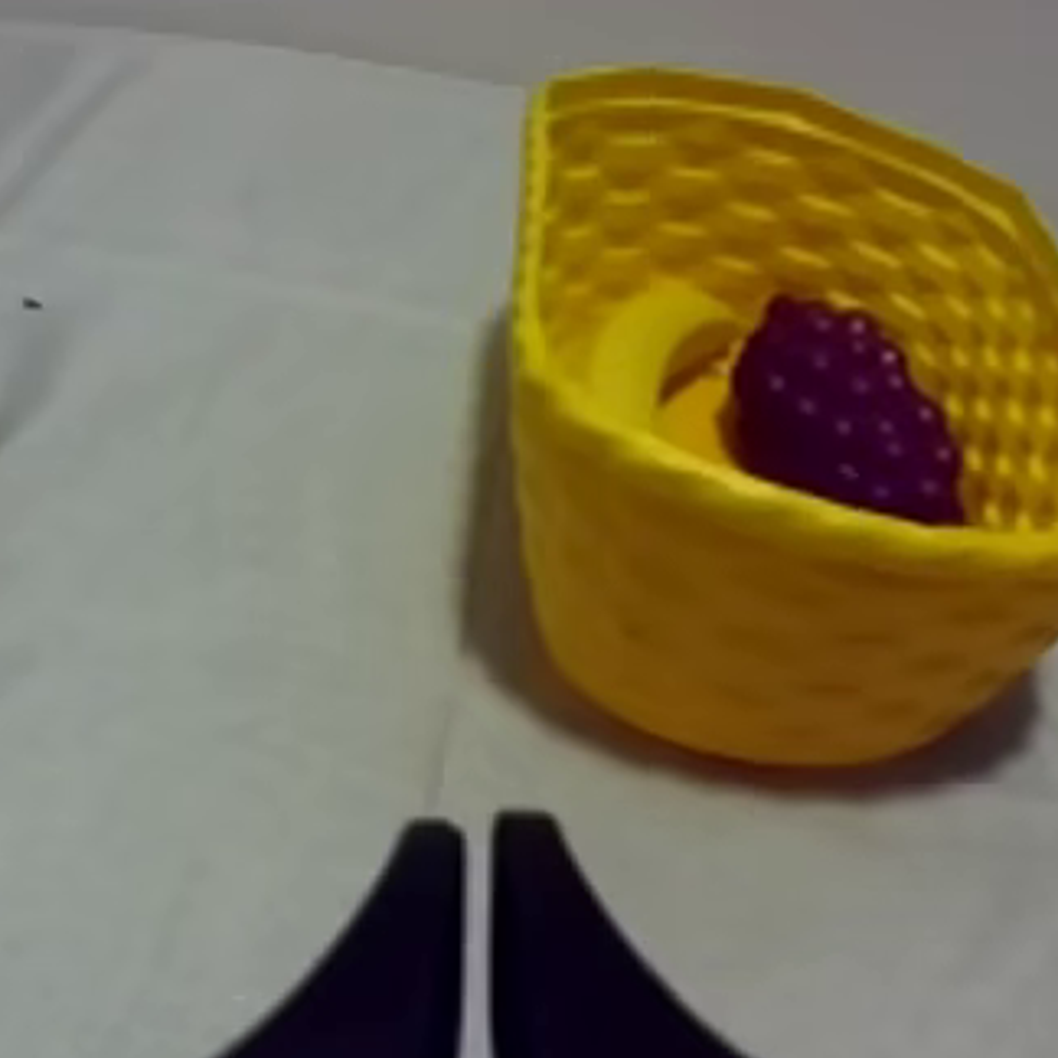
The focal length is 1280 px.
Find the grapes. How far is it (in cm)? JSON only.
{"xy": [840, 403], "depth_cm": 38.8}
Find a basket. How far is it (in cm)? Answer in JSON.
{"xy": [804, 609], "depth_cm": 27.5}
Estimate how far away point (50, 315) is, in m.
0.423
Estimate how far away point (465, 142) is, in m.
0.559
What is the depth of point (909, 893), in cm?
31.7
